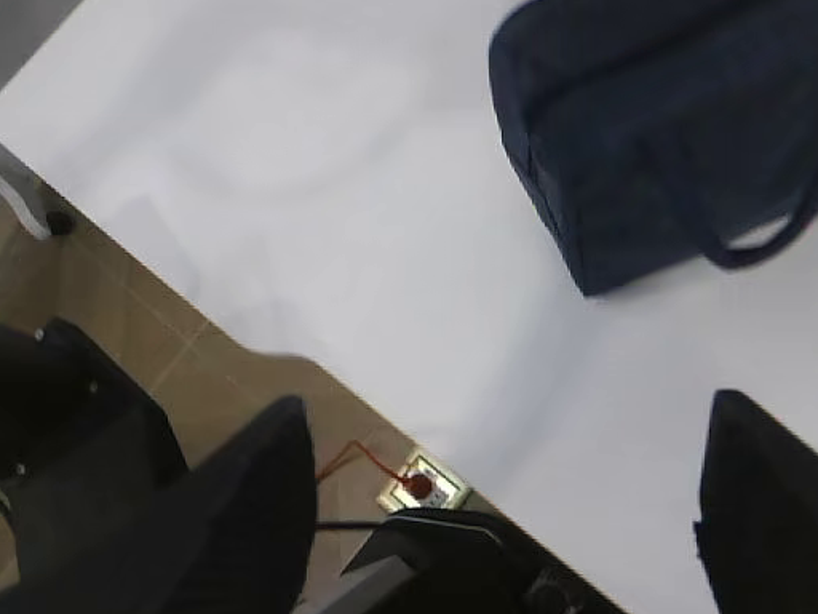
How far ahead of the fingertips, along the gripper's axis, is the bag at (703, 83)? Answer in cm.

29.0

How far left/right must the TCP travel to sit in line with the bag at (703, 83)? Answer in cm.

right: 10.4

